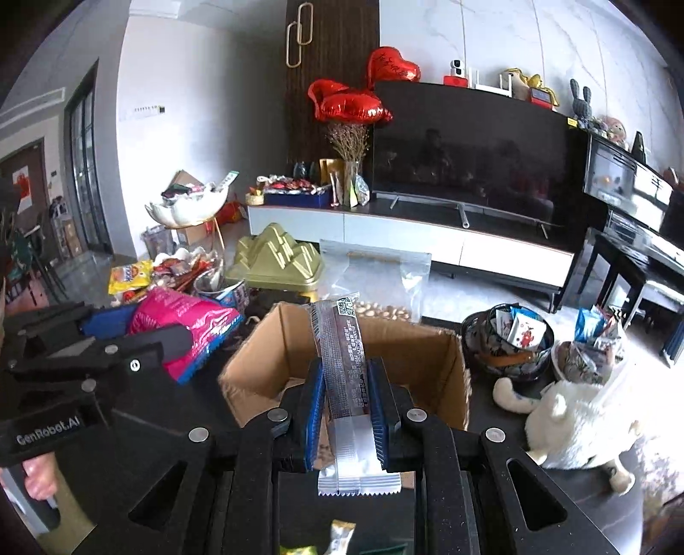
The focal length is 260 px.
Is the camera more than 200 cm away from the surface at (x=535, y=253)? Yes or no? No
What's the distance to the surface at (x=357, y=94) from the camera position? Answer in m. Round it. 1.05 m
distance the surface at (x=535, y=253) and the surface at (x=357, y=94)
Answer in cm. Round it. 122 cm
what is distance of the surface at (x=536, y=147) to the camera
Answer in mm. 1026 mm
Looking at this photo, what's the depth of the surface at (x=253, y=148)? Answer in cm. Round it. 274 cm
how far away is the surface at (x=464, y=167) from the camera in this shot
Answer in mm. 1268 mm
